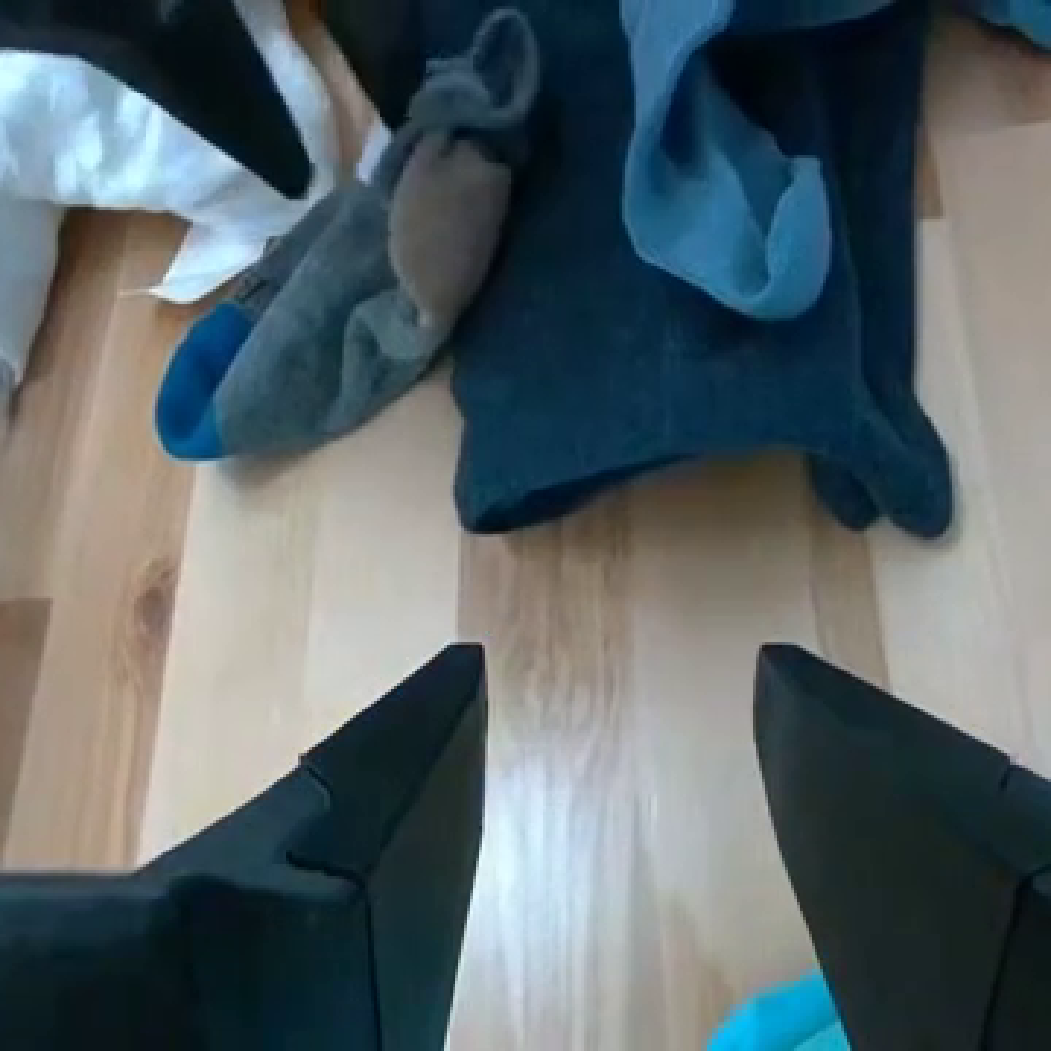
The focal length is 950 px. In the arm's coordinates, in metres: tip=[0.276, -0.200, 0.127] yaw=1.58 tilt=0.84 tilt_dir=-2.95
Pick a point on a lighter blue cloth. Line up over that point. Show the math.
Lighter blue cloth: pixel (734, 162)
Spot straight below the gripper: (686, 863)
Error right in the picture ≈ 0.025 m
Error up in the picture ≈ 0.127 m
Picture right, in the arm's axes = (cos(yaw), sin(yaw)) = (cos(1.58), sin(1.58)) = (-0.009, 1.000)
Picture up, in the arm's axes = (-sin(yaw), cos(yaw)) = (-1.000, -0.009)
Move = error right * picture right + error up * picture up = 0.025 * (-0.009, 1.000) + 0.127 * (-1.000, -0.009) = (-0.127, 0.024) m
Goal = tip + move = (0.276, -0.200) + (-0.127, 0.024) = (0.149, -0.176) m
Length of the move = sqrt((-0.127)^2 + 0.024^2) = 0.129 m
Lined up to begin with (within 0.02 m)? 0.129 >= 0.02, so no
